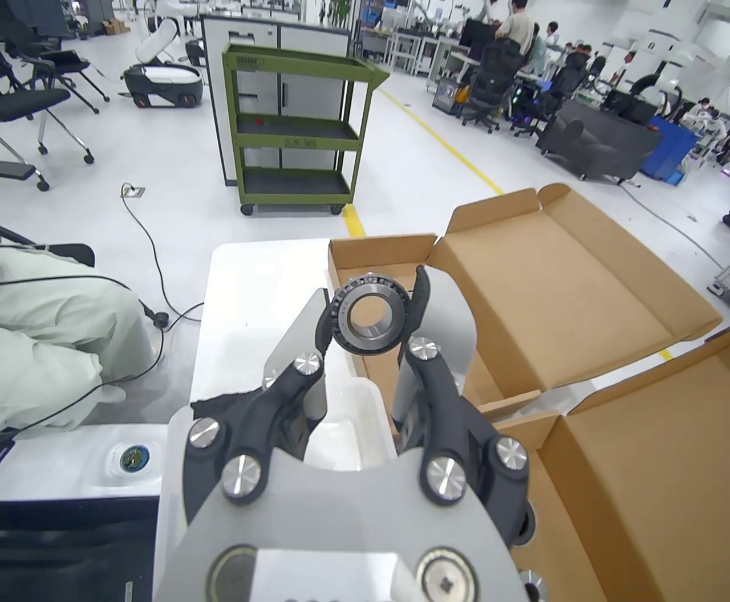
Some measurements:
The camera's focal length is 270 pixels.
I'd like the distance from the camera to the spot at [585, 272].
approx. 41.1 cm
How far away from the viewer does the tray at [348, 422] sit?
approx. 33.9 cm
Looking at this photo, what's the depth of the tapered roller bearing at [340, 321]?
approx. 11.9 cm
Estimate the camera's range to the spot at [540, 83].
approx. 294.2 cm
